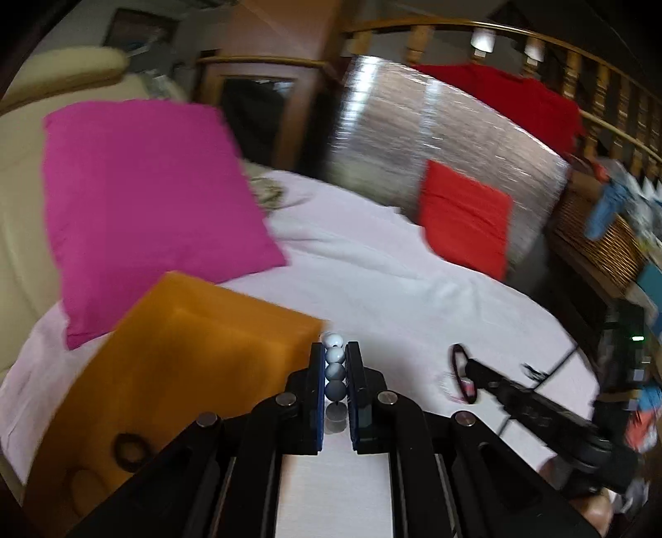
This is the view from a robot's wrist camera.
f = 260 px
**Tell me how far into the scene the point at x=466, y=124 sits, measured from the camera.
Options: 21 centimetres | 73 centimetres | 39 centimetres**
73 centimetres

**Does the point at x=147, y=283 appear deeper in the image than the point at x=526, y=297?
Options: Yes | No**
No

**Is the point at x=262, y=86 or the point at x=255, y=262 the nearer one?
Options: the point at x=255, y=262 | the point at x=262, y=86**
the point at x=255, y=262

**Let me know the depth of the point at x=226, y=361.
Options: 26 centimetres | 12 centimetres | 38 centimetres | 18 centimetres**
26 centimetres

**Tell me the distance from the viewpoint to the point at x=396, y=294.
Options: 15 centimetres | 84 centimetres | 47 centimetres | 27 centimetres**
47 centimetres

**What's the spatial distance between the point at x=262, y=86 and the point at x=526, y=297?
Options: 113 centimetres | 192 centimetres**
113 centimetres

